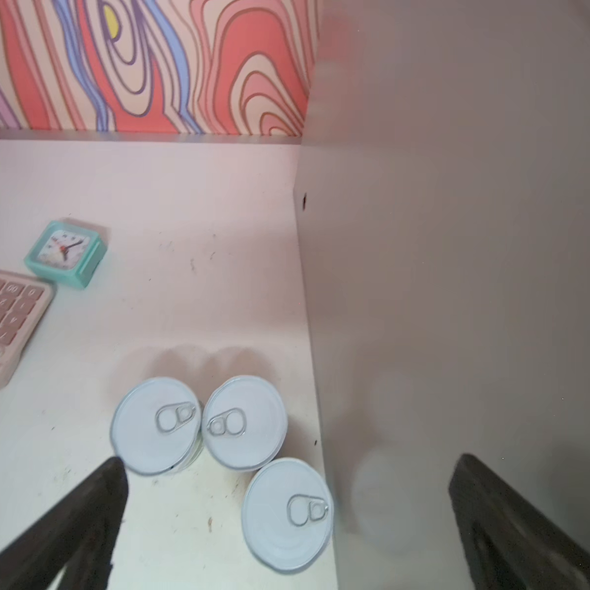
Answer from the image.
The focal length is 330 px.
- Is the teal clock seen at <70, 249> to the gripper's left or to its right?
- left
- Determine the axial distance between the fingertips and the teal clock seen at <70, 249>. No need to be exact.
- about 31 centimetres
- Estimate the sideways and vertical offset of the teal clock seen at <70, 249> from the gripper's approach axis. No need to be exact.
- left 25 centimetres; down 5 centimetres
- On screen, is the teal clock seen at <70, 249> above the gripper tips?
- yes
